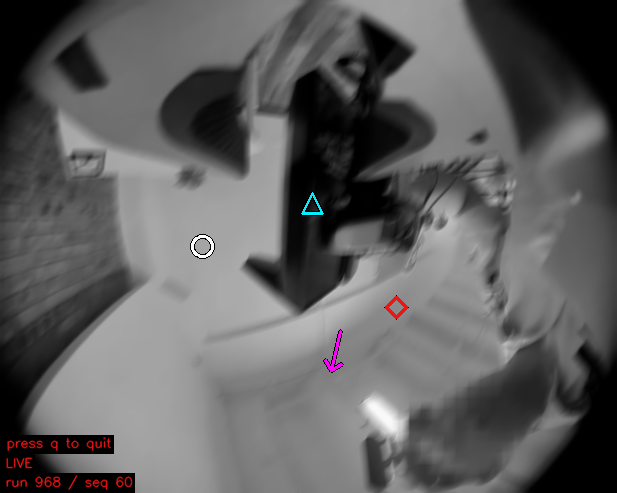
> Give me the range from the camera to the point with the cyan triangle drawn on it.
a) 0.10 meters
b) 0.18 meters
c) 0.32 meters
a
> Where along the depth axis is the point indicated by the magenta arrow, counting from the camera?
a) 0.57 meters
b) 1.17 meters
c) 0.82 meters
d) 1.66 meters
d
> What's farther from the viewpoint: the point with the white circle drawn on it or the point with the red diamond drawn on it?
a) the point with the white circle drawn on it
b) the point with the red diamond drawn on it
b
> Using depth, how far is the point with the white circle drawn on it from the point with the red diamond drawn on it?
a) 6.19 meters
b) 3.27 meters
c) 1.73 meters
b
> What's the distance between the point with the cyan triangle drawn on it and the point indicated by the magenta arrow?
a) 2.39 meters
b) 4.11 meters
a
